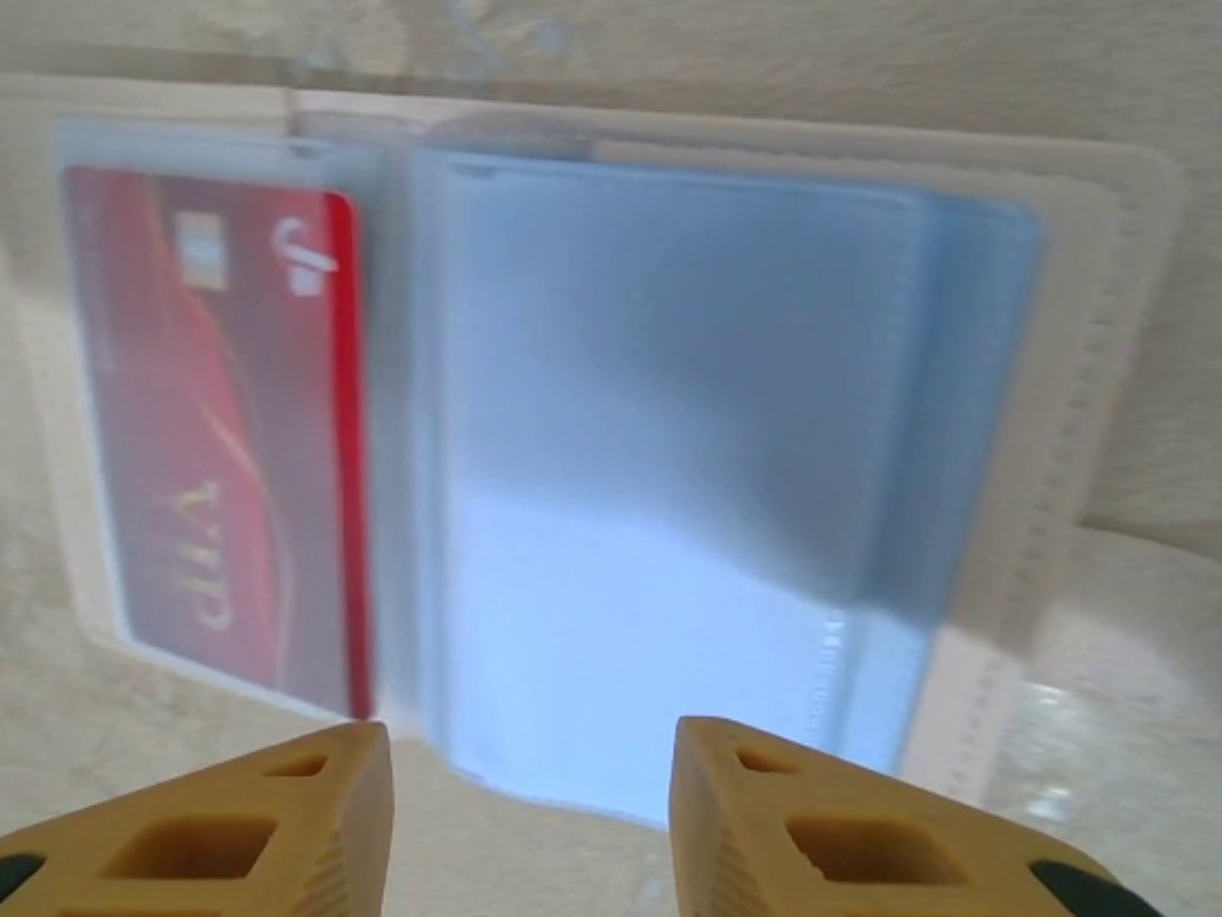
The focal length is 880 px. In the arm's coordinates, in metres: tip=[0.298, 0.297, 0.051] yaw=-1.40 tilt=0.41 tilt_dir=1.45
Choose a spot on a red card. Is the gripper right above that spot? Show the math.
Red card: pixel (217, 286)
Where the gripper would land: (632, 602)
Error right in the image ~ -0.070 m
Error up in the image ~ 0.041 m
Image right, in the arm's axes = (cos(yaw), sin(yaw)) = (cos(-1.40), sin(-1.40)) = (0.170, -0.985)
Image up, in the arm's axes = (-sin(yaw), cos(yaw)) = (0.985, 0.170)
Move = error right * image right + error up * image up = -0.070 * (0.170, -0.985) + 0.041 * (0.985, 0.170) = (0.028, 0.076) m
New position = tip + move = (0.298, 0.297) + (0.028, 0.076) = (0.326, 0.373) m
Length of the move = sqrt(0.028**2 + 0.076**2) = 0.081 m
Lined up (within 0.02 m)? 0.081 >= 0.02, so no
